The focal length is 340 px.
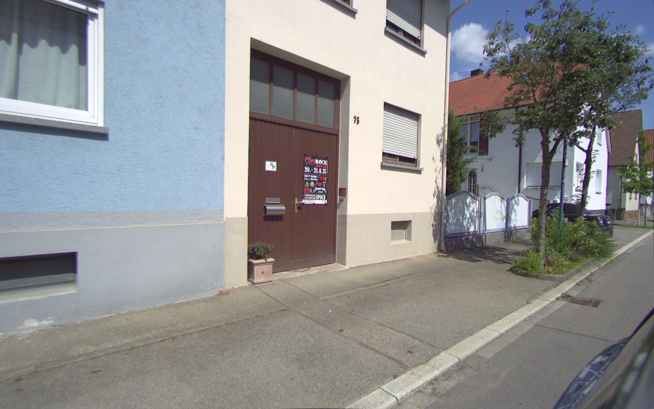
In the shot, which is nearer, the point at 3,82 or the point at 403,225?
the point at 3,82

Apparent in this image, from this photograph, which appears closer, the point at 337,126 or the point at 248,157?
the point at 248,157

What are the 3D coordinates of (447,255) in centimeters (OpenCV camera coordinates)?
(301, 128, 818)

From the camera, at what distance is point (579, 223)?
8541mm

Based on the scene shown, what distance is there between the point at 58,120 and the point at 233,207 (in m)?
2.17

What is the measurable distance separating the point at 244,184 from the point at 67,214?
2.10 m

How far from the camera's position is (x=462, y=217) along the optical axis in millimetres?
9677

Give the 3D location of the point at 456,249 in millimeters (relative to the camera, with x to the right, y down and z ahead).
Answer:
(3617, 1267, 9095)

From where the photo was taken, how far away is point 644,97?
29.5ft

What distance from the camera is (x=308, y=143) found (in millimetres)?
6070

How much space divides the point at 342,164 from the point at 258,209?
78.7 inches

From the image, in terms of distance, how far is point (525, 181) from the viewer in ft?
58.7

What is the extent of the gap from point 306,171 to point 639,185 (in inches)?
974

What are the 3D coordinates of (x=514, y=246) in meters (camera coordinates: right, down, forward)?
(5.80, 1.34, 10.20)

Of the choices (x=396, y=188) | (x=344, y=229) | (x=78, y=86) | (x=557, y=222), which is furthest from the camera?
(x=557, y=222)

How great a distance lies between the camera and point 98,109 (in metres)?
3.75

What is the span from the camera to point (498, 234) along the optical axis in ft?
36.0

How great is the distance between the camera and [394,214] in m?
7.44

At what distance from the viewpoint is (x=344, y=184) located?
258 inches

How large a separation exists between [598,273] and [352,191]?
564cm

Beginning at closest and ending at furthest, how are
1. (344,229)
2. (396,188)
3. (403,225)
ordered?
1. (344,229)
2. (396,188)
3. (403,225)

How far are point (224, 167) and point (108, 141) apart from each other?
1416 mm

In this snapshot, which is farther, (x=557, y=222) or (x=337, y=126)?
(x=557, y=222)
